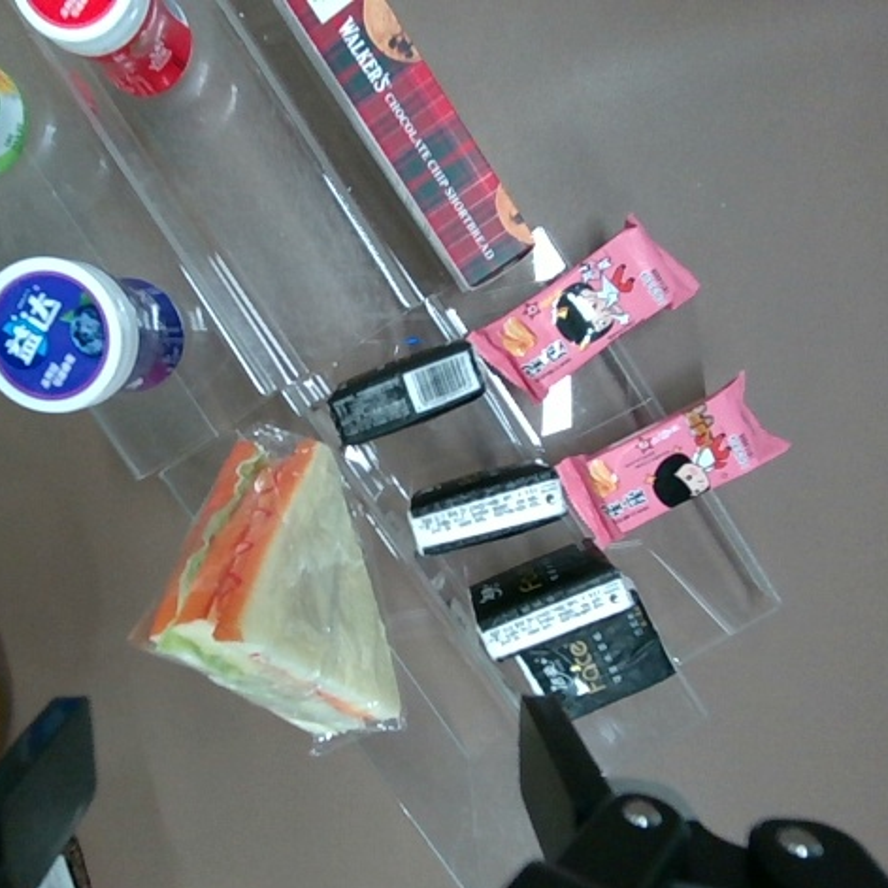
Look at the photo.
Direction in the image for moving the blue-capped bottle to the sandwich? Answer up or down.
down
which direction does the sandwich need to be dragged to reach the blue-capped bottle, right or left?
left
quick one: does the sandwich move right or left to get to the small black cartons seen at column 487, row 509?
right
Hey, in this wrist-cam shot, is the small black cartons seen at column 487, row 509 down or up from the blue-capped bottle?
down
